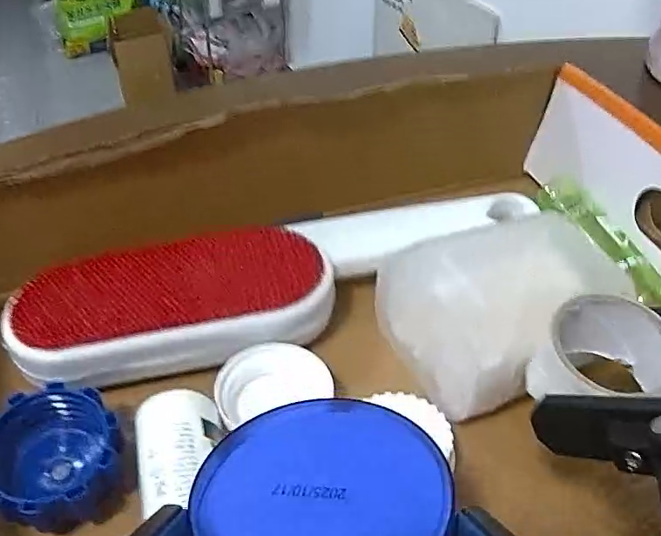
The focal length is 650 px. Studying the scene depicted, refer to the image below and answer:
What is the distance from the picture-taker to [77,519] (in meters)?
0.187

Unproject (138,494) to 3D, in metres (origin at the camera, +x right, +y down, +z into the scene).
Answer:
(-0.066, 0.076, 0.204)

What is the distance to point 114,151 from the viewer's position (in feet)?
0.831

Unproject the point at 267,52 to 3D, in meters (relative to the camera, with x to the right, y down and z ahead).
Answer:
(-0.194, -0.685, 1.975)

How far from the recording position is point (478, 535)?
117 mm

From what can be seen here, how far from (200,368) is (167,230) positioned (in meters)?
0.070

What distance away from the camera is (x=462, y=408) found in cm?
22.0

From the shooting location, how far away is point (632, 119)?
278 mm

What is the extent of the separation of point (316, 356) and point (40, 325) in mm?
104

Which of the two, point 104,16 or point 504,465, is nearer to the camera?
point 504,465

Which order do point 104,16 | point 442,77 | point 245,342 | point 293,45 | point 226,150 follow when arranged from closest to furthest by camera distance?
point 245,342 < point 226,150 < point 442,77 < point 293,45 < point 104,16

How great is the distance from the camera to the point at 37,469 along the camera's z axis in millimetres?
198

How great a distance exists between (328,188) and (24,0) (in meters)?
3.604

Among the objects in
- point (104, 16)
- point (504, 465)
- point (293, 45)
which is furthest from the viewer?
point (104, 16)

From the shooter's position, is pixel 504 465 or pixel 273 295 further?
pixel 273 295

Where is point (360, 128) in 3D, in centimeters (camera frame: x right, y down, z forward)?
(1.4, -6.4, 29.2)

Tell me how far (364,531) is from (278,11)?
1.973m

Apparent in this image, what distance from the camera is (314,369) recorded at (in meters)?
0.228

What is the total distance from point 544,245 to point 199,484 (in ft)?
0.537

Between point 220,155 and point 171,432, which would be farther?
point 220,155

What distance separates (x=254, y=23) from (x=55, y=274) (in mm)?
1825

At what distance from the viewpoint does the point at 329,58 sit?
171.8 centimetres

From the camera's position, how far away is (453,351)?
8.55 inches
